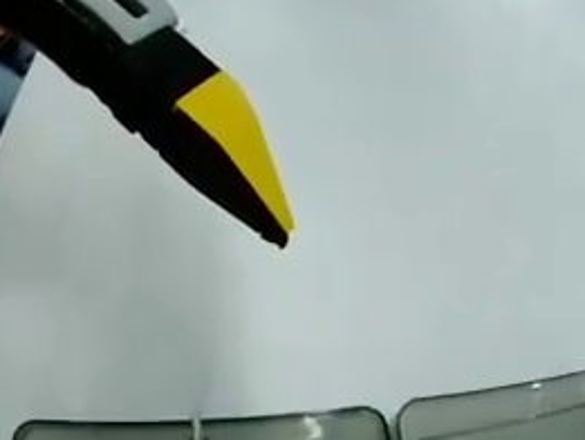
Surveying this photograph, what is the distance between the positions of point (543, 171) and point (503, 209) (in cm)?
5.7

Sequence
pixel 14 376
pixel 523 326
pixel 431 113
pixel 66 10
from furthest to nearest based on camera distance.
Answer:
pixel 431 113, pixel 523 326, pixel 14 376, pixel 66 10

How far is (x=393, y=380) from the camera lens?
0.604 feet

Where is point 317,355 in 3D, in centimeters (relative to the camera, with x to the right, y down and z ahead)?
(1.1, 5.5, 19.0)

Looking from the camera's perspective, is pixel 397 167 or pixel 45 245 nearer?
pixel 45 245

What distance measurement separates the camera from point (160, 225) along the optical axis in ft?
0.756

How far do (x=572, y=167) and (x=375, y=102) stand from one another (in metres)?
0.143

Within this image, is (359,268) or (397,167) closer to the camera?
(359,268)

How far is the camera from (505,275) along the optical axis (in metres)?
0.222

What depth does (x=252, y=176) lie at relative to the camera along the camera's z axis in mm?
125

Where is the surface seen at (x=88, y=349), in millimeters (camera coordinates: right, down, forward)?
(-86, 55, 183)

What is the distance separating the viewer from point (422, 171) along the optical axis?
26.6 cm

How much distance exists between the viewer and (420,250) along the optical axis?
0.749 ft

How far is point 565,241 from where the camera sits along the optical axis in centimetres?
24.0

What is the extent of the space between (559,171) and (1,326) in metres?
0.336

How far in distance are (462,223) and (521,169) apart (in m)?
0.072

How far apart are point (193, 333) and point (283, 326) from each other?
1.50 inches

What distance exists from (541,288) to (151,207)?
0.206 metres

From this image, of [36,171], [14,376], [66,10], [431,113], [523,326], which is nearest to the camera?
[66,10]

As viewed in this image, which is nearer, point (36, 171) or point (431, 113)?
point (36, 171)

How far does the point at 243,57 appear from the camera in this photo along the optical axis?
1.112 feet

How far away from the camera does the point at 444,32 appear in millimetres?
390

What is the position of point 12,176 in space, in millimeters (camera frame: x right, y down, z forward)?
(-168, -31, 252)
